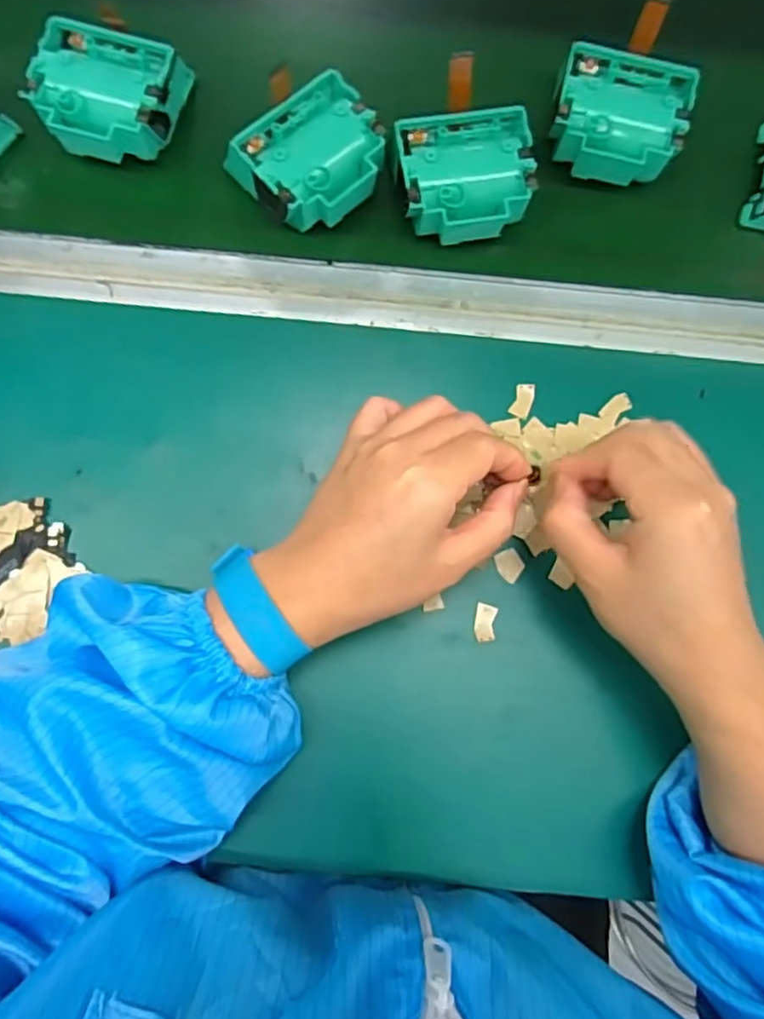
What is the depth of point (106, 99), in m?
0.379
